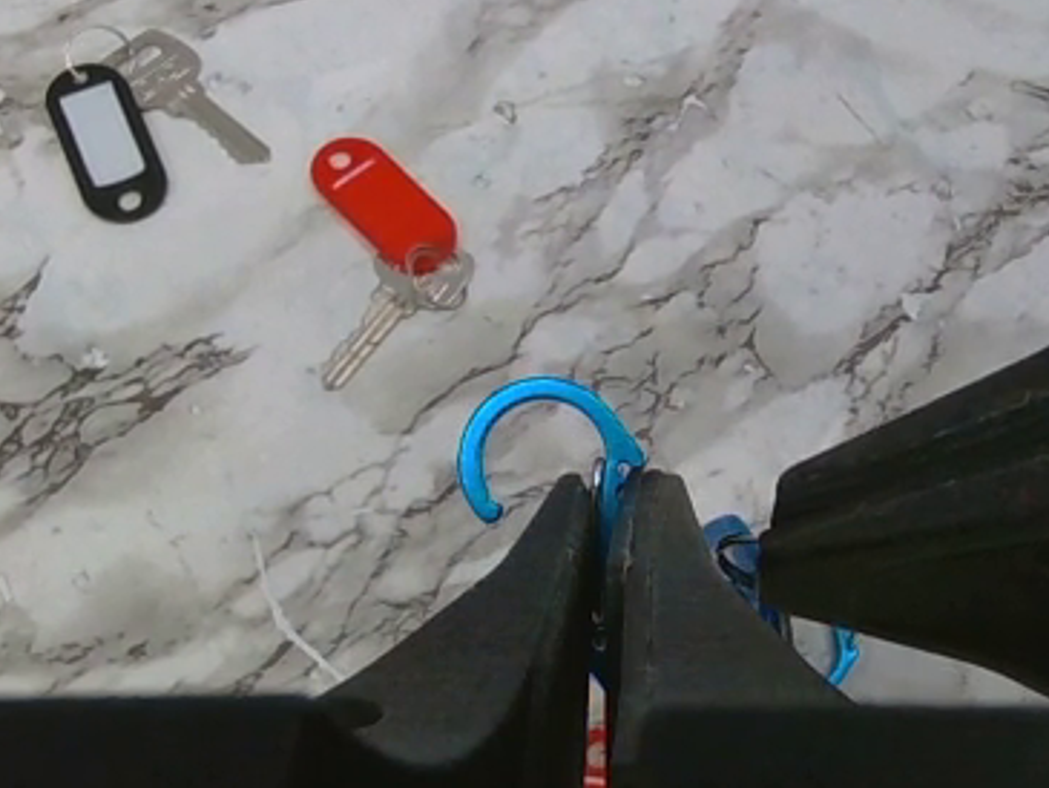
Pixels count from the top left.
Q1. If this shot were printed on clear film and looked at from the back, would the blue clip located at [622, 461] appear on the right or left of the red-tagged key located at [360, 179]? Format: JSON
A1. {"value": "left"}

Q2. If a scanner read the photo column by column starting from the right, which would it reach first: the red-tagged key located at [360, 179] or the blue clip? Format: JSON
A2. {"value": "the blue clip"}

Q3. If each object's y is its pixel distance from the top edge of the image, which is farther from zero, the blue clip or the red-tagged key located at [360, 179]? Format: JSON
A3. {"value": "the blue clip"}

